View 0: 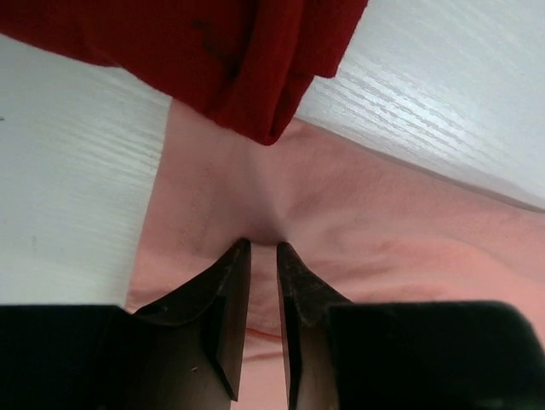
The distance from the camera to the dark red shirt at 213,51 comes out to 93 mm.
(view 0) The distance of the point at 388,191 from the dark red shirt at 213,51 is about 89 mm.
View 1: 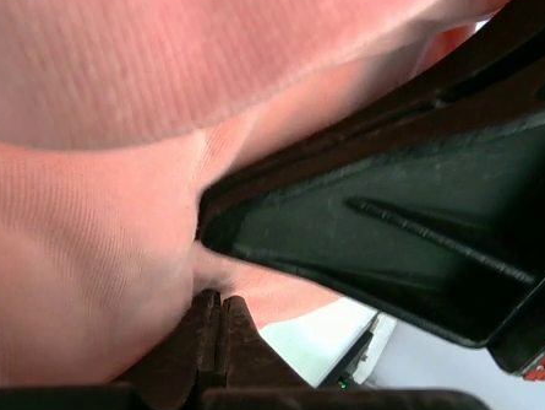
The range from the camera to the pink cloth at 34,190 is 68 mm.
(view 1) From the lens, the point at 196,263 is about 118 mm away.
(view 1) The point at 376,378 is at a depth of 872 mm.
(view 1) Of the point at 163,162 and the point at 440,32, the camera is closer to the point at 163,162.
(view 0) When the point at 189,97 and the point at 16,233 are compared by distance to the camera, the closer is the point at 189,97.
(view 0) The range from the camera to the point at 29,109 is 119 mm.
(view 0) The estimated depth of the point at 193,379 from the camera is 60 mm.
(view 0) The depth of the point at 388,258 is 162 mm.
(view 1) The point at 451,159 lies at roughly 98 mm from the camera.
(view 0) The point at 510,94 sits 128 mm from the camera.
